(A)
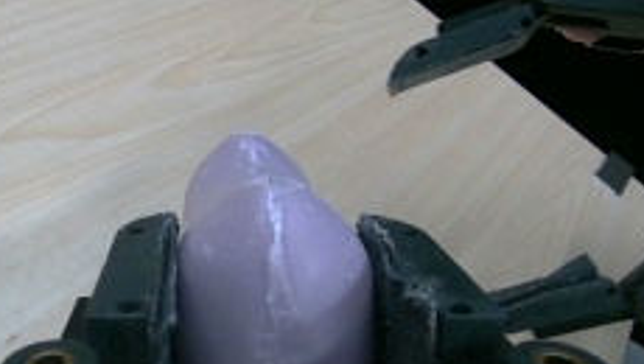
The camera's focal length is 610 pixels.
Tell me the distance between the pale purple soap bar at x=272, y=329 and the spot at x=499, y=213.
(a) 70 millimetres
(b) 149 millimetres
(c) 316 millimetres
c
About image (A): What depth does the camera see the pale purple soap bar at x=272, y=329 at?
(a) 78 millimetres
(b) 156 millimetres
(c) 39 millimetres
a
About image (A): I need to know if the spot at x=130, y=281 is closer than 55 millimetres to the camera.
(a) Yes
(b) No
b
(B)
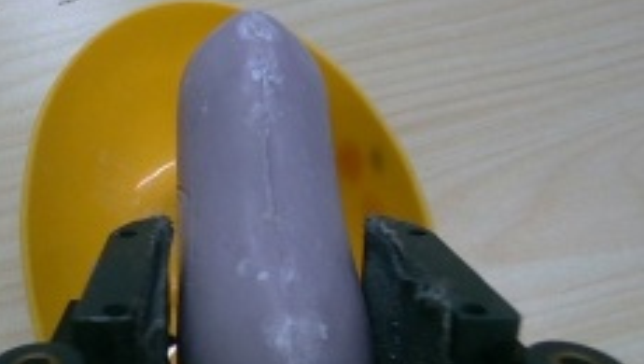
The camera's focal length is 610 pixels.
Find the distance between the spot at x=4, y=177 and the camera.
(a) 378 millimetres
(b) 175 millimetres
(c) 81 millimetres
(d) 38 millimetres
b
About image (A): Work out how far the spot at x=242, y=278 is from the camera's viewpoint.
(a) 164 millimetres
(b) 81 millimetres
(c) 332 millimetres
b
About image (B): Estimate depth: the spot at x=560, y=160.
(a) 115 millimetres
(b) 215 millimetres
b
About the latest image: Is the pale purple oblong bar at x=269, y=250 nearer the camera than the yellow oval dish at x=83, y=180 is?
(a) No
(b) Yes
b
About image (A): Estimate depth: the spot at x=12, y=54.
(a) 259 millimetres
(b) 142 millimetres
a
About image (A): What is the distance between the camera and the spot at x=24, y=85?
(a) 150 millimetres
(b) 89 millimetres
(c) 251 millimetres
c
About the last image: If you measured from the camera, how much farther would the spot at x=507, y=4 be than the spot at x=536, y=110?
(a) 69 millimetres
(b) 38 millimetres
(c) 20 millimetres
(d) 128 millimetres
b
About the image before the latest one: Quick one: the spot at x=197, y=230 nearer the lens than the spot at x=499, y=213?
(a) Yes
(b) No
a
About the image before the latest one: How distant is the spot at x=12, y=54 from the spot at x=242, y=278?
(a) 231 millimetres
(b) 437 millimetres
a
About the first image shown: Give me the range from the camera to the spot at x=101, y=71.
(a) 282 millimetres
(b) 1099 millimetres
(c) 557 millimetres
a
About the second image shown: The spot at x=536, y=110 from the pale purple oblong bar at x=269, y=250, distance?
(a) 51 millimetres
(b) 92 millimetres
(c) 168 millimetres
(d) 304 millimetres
c
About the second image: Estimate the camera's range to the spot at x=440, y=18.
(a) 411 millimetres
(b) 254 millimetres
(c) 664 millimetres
b
